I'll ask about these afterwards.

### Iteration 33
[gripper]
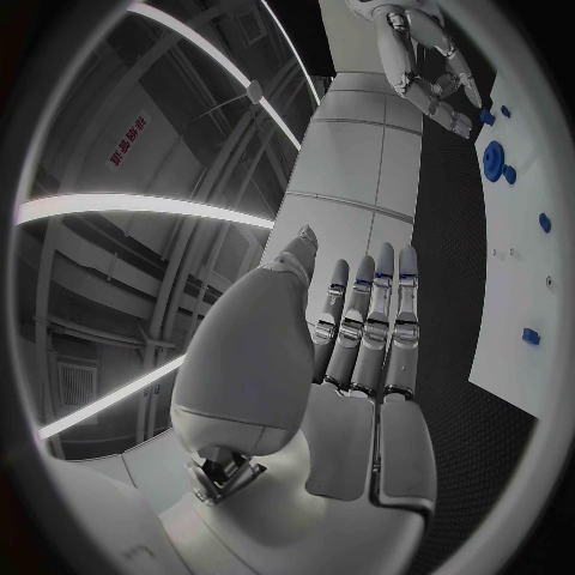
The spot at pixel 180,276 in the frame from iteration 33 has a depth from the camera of 1.8 m.
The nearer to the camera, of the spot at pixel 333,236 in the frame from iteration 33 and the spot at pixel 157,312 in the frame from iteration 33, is the spot at pixel 333,236 in the frame from iteration 33.

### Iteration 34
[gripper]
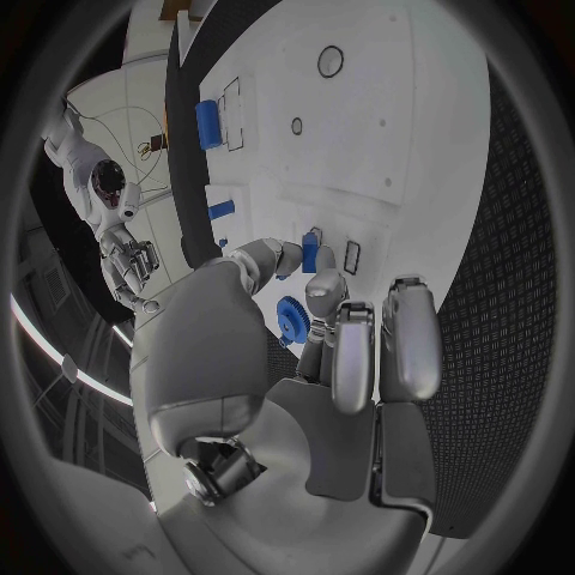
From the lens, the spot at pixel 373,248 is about 0.1 m away.
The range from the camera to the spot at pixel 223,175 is 0.2 m.
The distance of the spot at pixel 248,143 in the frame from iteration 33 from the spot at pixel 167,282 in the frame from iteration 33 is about 2.1 m.
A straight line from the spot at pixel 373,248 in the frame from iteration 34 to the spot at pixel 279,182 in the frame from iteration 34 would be 0.1 m long.
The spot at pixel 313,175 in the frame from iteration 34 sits 0.1 m from the camera.
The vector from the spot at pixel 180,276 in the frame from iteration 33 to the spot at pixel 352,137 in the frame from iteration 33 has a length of 2.4 m.
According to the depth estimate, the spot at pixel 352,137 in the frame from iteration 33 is 1.3 m from the camera.
